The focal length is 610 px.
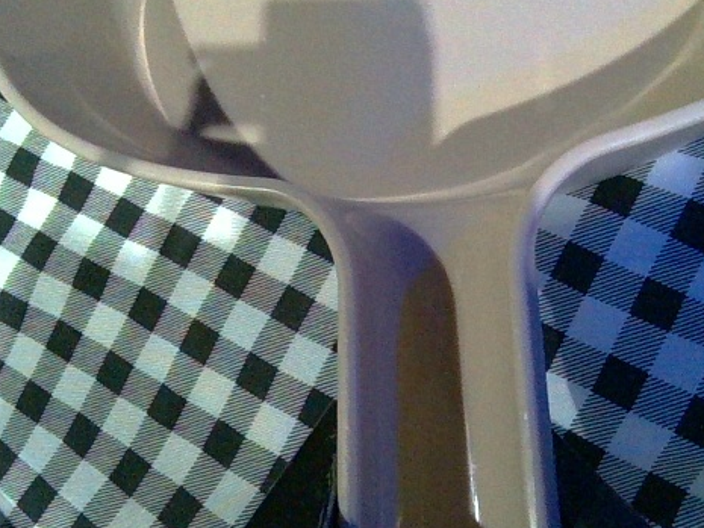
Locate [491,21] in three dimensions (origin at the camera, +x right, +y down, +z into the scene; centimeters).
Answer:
(3.8, -6.6, 16.6)

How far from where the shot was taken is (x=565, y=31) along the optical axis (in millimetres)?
161

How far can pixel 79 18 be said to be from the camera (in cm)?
18.3

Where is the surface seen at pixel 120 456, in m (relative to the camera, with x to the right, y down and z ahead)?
(-0.065, 0.054, 0.169)

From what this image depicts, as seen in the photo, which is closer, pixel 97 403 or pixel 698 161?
pixel 698 161

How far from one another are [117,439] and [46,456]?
0.024 m

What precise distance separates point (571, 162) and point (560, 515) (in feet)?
0.159

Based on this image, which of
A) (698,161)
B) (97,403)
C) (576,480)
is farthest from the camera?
(97,403)

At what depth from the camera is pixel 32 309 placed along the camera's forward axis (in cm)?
18.6

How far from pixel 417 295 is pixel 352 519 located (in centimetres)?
3.8

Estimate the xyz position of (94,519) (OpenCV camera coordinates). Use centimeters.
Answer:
(-7.1, 7.1, 16.6)

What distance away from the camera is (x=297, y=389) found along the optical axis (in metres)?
0.158

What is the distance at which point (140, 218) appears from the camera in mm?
182

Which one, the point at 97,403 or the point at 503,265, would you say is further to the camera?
the point at 97,403

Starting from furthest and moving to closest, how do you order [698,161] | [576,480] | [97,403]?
[97,403]
[698,161]
[576,480]

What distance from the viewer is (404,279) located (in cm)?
10.2

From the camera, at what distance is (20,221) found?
0.192m

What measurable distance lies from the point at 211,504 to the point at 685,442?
119 millimetres

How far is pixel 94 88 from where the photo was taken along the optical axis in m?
0.178

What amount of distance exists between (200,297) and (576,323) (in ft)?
0.333

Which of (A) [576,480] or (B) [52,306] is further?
(B) [52,306]

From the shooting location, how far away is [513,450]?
78 millimetres

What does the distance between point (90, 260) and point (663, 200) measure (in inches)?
6.29
